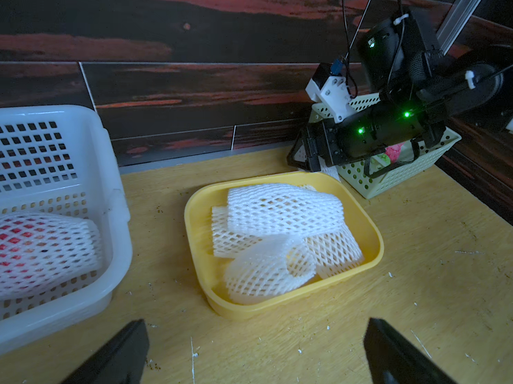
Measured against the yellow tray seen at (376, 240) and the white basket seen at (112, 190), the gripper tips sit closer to the white basket.
